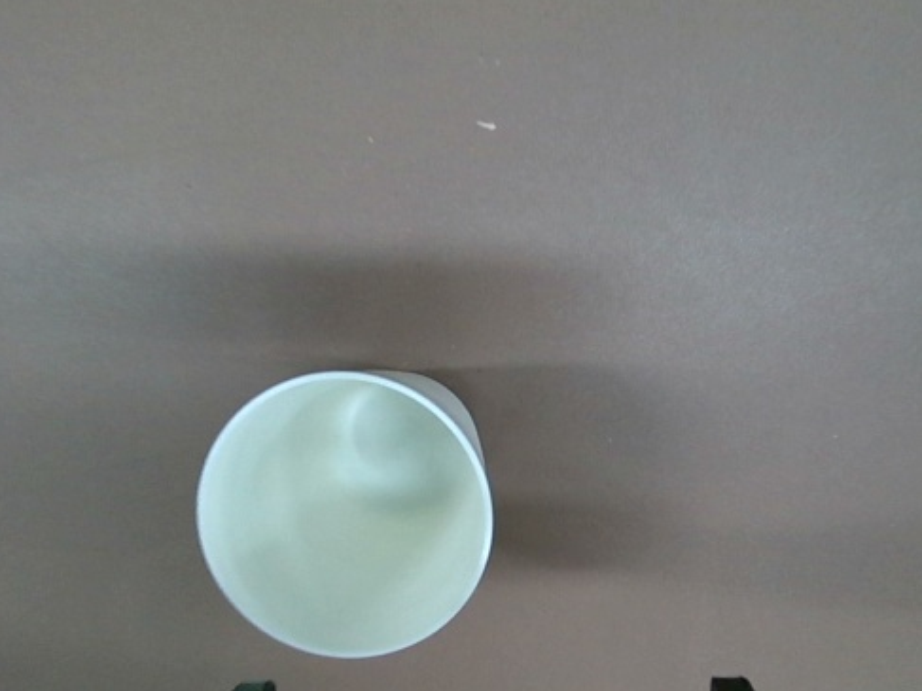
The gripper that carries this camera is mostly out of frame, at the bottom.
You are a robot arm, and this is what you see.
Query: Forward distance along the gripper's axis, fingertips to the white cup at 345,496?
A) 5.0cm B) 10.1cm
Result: B
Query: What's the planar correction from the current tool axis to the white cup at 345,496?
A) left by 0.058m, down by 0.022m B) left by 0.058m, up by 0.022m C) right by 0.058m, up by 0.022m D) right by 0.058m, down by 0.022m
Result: B
